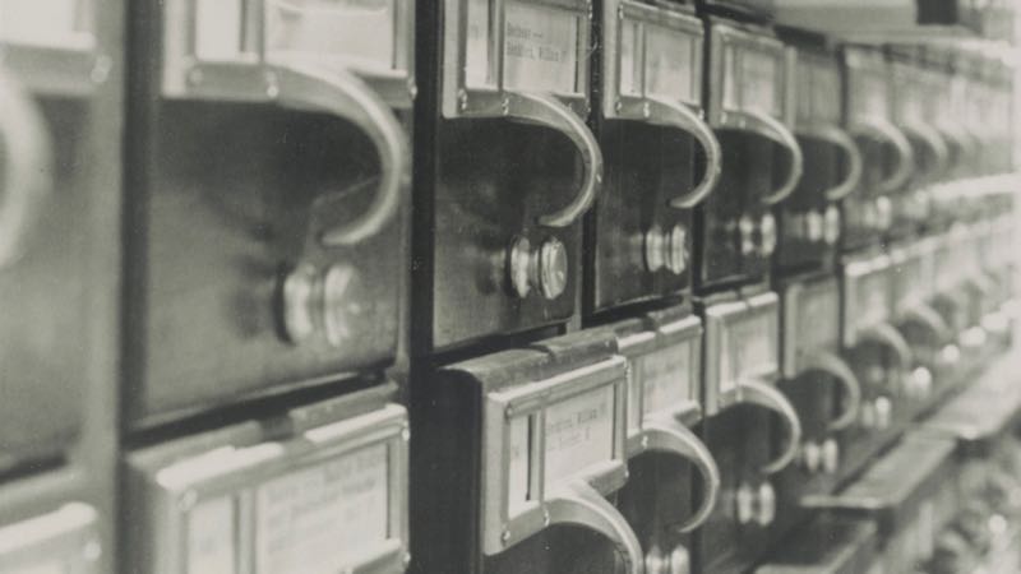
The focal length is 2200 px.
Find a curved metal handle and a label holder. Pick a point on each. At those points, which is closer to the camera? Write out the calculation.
Curved metal handle: pixel (369, 121), depth ≈ 59.3 cm
Label holder: pixel (671, 416), depth ≈ 90.8 cm
Depths: 59.3 < 90.8
Closer: curved metal handle
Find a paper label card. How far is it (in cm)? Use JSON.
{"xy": [578, 434], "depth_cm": 78.3}
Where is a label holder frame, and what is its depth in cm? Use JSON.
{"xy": [534, 411], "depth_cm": 74.0}
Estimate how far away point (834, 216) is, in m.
1.18
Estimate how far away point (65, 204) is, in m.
0.54
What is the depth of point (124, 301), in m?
0.56
